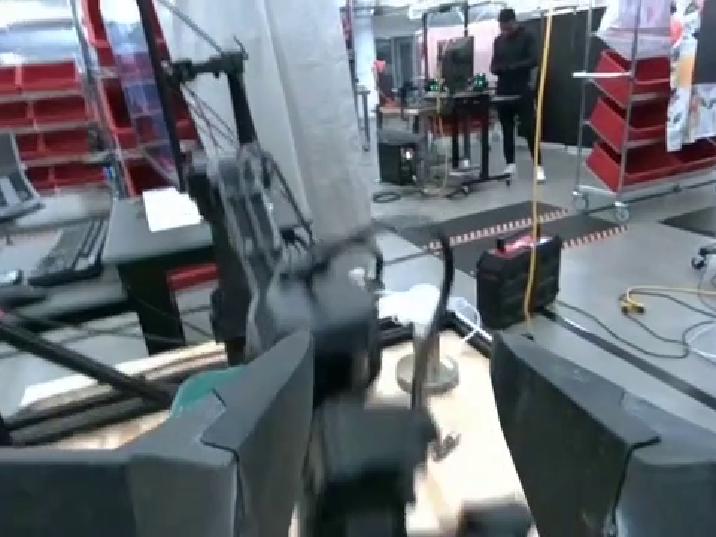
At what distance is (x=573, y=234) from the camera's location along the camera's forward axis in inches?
147.61

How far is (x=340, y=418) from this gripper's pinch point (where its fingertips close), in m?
0.143

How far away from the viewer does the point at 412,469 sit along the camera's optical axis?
0.784 ft

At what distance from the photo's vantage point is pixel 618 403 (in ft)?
0.228

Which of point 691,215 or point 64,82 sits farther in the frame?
point 64,82

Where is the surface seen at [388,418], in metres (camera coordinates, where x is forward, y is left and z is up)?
(0.239, -0.015, -0.074)

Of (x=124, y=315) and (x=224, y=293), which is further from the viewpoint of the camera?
(x=124, y=315)

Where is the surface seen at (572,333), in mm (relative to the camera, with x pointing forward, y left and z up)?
(2495, -1104, -335)

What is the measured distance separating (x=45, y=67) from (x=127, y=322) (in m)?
4.421

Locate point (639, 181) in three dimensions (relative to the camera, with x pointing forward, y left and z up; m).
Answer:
(3.937, -2.290, 0.711)

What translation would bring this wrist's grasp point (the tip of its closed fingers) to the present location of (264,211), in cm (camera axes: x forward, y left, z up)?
(32.4, 9.3, 7.1)

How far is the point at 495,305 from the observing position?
2436 mm

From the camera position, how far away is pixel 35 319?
937mm

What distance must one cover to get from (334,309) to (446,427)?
0.441 meters

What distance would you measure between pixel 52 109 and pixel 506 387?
5.356 meters

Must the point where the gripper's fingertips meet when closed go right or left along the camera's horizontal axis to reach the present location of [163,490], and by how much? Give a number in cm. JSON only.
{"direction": "left", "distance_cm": 2.7}

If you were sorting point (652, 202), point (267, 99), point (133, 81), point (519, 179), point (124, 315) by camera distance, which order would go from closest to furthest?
point (124, 315)
point (133, 81)
point (267, 99)
point (652, 202)
point (519, 179)

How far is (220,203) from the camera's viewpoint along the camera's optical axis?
0.487 meters

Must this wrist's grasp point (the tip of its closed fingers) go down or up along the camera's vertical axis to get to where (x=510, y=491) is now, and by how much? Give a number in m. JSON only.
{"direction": "down", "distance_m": 0.231}

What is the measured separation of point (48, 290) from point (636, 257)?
3394mm

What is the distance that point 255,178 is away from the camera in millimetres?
451

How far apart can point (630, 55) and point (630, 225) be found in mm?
1269

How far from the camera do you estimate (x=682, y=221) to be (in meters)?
3.797

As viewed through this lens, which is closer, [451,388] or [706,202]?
[451,388]

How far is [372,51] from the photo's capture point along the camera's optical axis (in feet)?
17.749

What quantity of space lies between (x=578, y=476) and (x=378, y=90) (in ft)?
19.264

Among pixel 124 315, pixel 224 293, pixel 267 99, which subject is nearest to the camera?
pixel 224 293
